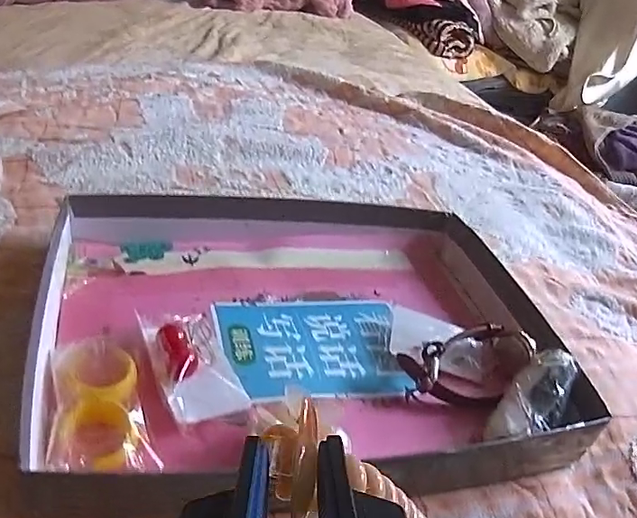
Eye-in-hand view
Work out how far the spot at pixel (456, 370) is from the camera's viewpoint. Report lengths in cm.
33.1 cm
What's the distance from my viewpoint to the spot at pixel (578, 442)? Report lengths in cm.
27.6 cm
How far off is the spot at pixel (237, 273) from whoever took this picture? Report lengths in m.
0.375 m
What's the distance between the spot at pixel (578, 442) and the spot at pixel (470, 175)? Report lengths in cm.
42.5 cm
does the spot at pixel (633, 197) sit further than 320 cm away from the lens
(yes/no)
no
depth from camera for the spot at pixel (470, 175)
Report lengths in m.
0.649 m
